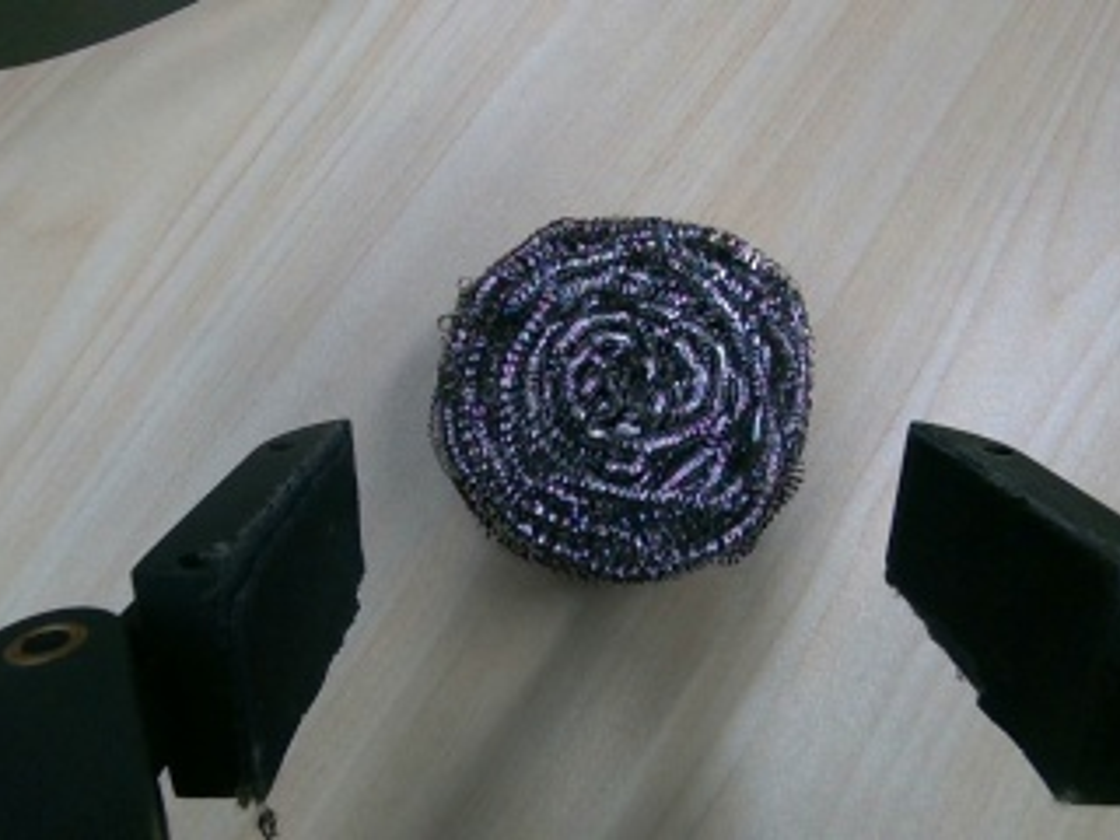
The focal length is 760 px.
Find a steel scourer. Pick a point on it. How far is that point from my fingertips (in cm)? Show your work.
Where the fingertips would meet: pixel (625, 470), depth ≈ 11.4 cm
Steel scourer: pixel (624, 397), depth ≈ 10.5 cm
Forward = object depth − fingertip depth = 10.5 − 11.4 = -0.9 cm
Right of the fingertips ≈ -0.1 cm
Down from the fingertips ≈ -1.1 cm
Straight-line distance = √(forward² + right² + down²) = √((-0.9)² + (-0.1)² + (-1.1)²) = 1.4 cm
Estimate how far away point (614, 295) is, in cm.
11.0
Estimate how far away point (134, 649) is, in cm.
6.6
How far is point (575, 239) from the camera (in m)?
0.115
